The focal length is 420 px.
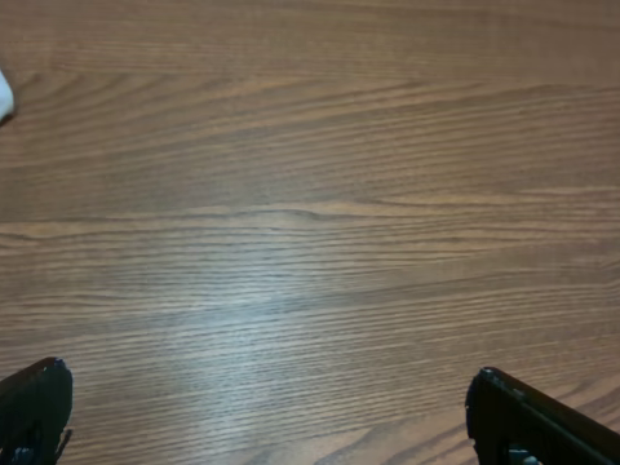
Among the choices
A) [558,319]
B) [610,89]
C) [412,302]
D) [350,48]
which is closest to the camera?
[412,302]

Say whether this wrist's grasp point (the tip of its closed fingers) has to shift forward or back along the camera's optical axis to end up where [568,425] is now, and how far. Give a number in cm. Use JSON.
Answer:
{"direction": "back", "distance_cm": 2.5}

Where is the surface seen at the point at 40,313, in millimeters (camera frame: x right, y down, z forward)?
(-165, 49, 241)

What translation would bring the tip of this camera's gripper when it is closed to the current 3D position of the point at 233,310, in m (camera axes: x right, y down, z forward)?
(-0.042, 0.018, 0.184)

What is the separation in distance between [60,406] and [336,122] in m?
0.316

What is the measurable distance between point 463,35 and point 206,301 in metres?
0.386

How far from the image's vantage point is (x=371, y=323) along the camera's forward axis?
1.001ft

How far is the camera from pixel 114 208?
27.9 centimetres

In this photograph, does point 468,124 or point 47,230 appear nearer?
point 47,230

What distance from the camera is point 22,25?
12.13 inches

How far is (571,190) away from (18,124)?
473 millimetres

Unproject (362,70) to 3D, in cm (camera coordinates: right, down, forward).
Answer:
(4.8, -15.0, 39.4)

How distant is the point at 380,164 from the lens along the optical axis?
0.360m

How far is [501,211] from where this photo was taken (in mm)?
380

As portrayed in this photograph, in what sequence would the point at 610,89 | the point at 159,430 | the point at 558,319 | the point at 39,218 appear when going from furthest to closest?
the point at 610,89 > the point at 558,319 > the point at 39,218 > the point at 159,430

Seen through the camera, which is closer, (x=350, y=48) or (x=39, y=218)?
(x=39, y=218)

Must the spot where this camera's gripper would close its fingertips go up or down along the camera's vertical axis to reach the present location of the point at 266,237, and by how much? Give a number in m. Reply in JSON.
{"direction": "up", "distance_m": 0.031}

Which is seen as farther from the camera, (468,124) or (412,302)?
(468,124)

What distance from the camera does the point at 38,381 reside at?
0.254 feet

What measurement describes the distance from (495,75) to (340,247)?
0.270 m

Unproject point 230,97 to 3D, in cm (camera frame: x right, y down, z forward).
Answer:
(-6.6, -11.1, 34.0)

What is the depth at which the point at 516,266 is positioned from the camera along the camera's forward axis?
0.363 meters

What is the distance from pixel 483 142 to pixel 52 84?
371 mm

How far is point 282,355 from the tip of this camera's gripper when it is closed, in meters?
0.189

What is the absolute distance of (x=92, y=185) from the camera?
279mm

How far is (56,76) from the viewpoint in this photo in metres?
0.300

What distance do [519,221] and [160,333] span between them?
31.2cm
